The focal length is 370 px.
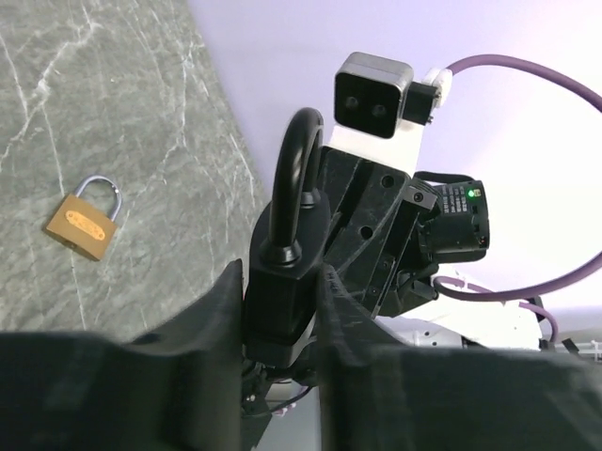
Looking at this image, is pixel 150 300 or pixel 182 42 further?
pixel 182 42

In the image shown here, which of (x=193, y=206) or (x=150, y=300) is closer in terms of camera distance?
(x=150, y=300)

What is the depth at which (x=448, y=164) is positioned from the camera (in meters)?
0.702

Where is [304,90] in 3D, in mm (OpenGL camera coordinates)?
(9, 273, -730)

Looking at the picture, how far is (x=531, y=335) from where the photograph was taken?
0.407 m

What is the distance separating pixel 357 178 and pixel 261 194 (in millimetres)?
580

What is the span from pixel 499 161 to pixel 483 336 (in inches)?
15.72

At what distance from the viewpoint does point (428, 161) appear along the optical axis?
708mm

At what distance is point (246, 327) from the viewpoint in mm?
97

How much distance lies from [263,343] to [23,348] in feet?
0.308

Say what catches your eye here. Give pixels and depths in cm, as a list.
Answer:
- black padlock (277, 301): 11.6 cm

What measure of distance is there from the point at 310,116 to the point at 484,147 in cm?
66.2

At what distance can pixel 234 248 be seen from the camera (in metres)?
0.668

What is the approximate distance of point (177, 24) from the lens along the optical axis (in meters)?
0.655

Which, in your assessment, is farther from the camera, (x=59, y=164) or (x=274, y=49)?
(x=274, y=49)

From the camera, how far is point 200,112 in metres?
0.665

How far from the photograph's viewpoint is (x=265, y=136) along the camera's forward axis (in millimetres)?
800

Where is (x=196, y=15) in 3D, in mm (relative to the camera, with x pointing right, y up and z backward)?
(-204, 419, -718)
